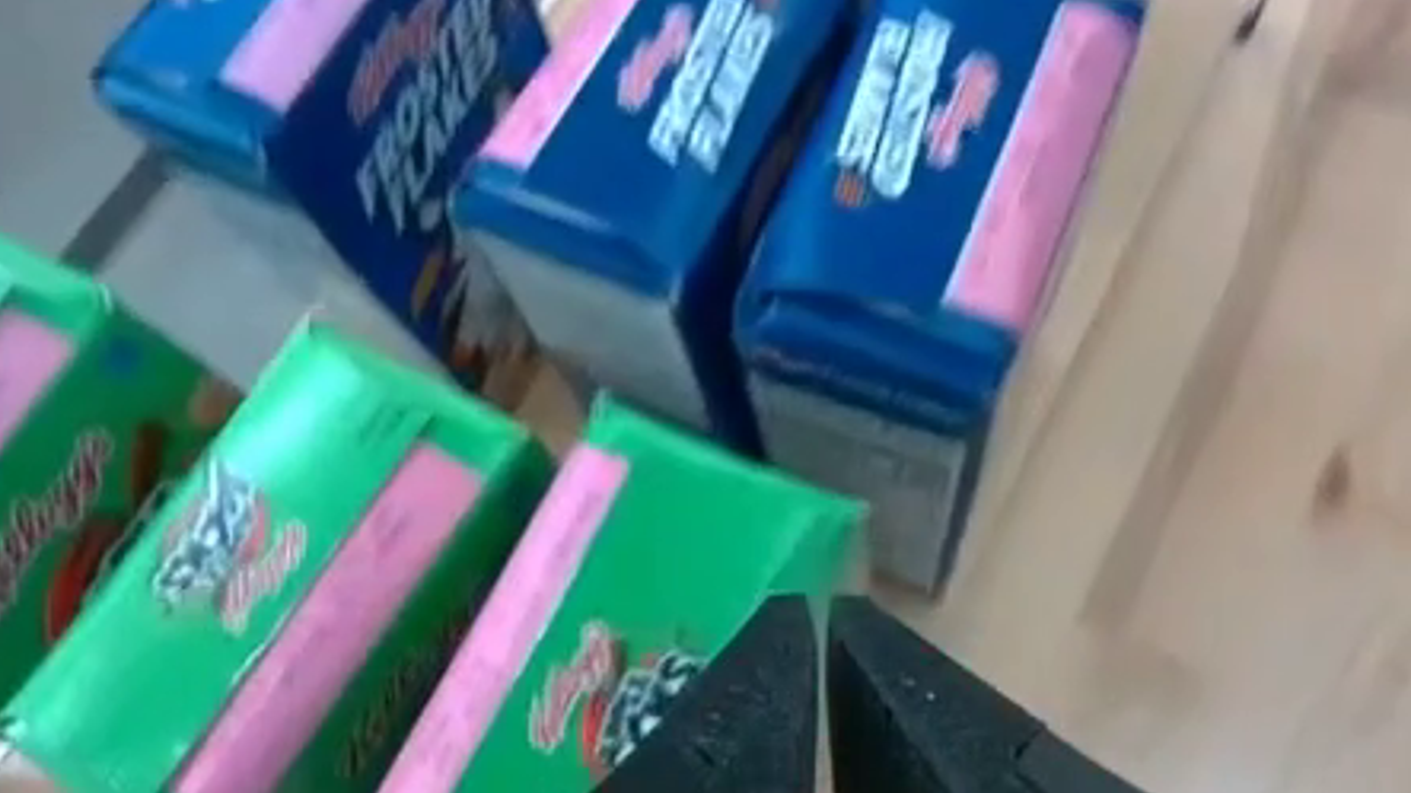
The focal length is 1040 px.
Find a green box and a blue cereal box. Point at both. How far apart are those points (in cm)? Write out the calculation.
Green box: pixel (676, 533), depth ≈ 13.5 cm
Blue cereal box: pixel (902, 275), depth ≈ 13.9 cm
Gap across the image ≈ 4.6 cm
Depth gap = 13.9 − 13.5 = 0.4 cm
Distance = √(gap across the image² + depth gap²) = √(4.6² + 0.4²) = 4.6 cm
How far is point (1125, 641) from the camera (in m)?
0.281
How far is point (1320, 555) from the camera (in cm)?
28.2
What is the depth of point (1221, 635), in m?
0.278
